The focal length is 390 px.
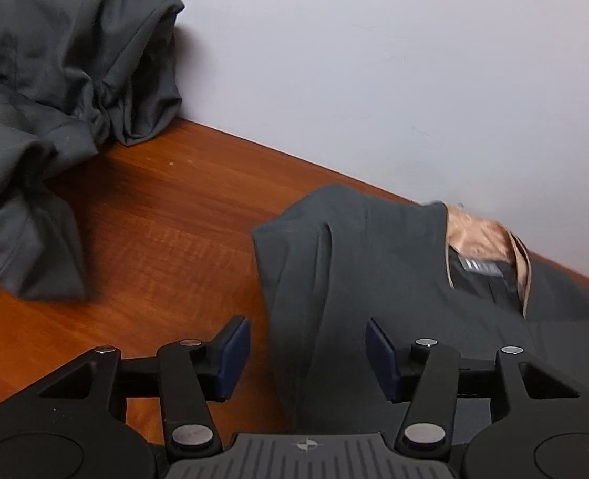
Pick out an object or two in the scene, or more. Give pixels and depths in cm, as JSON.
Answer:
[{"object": "wooden table", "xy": [176, 224], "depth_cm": 33.7}, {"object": "dark grey garment", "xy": [355, 282], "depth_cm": 23.9}]

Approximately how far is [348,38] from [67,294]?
331 mm

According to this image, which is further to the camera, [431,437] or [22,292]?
[22,292]

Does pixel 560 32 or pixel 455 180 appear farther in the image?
pixel 455 180

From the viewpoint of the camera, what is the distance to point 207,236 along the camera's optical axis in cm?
34.0

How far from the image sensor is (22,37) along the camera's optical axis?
258 mm

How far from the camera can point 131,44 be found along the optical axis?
29.7cm

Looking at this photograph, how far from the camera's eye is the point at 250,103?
41.9 centimetres

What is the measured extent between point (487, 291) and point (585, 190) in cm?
21.1

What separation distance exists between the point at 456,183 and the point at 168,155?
13.21 inches

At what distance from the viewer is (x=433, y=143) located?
42.3cm

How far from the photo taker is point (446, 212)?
41.2cm

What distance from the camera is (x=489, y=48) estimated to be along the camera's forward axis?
0.331 meters

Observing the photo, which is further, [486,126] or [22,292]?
[486,126]

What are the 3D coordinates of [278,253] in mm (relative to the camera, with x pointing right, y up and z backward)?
(-11, -10, -270)

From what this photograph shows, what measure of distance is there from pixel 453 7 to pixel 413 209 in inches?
8.30

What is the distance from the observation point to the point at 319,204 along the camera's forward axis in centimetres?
32.0

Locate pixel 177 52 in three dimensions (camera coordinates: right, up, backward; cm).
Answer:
(-12.7, 20.0, -38.1)
